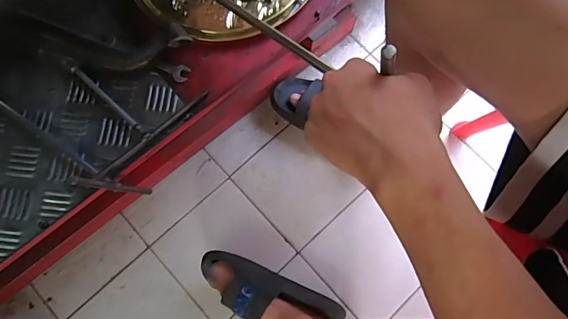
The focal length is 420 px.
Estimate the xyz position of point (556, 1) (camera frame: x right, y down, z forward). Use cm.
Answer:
(19.9, -11.6, 30.5)

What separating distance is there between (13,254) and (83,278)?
13.11 inches

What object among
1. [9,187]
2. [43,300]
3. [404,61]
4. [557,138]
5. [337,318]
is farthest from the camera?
[43,300]

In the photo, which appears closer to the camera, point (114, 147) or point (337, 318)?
point (114, 147)

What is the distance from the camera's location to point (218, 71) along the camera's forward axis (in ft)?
1.726

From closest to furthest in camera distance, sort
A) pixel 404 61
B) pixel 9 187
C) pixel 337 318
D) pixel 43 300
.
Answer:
pixel 404 61 < pixel 9 187 < pixel 337 318 < pixel 43 300

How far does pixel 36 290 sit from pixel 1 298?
0.060m

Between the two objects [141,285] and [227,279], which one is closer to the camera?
[227,279]

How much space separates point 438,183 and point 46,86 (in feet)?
1.590

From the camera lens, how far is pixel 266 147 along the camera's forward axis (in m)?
0.831

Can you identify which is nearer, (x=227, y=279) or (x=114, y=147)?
(x=114, y=147)

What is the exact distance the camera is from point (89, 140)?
498mm

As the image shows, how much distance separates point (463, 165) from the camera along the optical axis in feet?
2.784

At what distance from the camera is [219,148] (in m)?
0.835

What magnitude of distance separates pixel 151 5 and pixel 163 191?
0.387 m

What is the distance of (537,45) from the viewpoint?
1.036ft

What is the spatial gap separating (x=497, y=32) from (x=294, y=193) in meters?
0.536

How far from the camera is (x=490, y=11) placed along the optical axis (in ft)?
1.052

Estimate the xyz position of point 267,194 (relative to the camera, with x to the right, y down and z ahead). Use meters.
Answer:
(-0.033, 0.069, 0.815)

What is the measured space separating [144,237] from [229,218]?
164mm

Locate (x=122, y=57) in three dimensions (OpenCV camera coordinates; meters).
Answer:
(-0.191, -0.120, 0.494)

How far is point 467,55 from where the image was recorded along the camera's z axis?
13.77 inches

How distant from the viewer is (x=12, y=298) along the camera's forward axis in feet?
2.495
